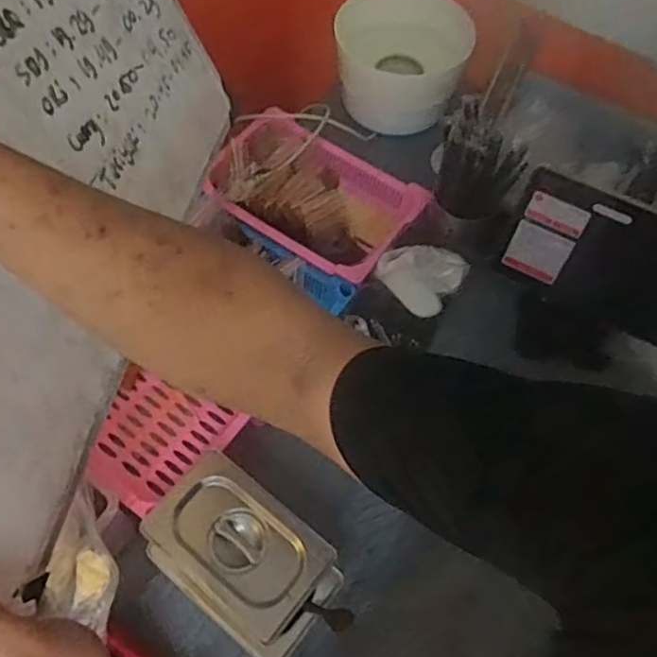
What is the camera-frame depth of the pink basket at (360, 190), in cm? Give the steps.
Opposite edges: (224, 145), (395, 240)
Real size parallel to the image plane: about 28.7 cm
Size in the image = sqrt((395 - 224)^2 + (240 - 145)^2) = 196 px
Focal length: about 640 px
Depth = focal length * real size / size in the image = 640 * 28.7 / 196 = 93.7 cm
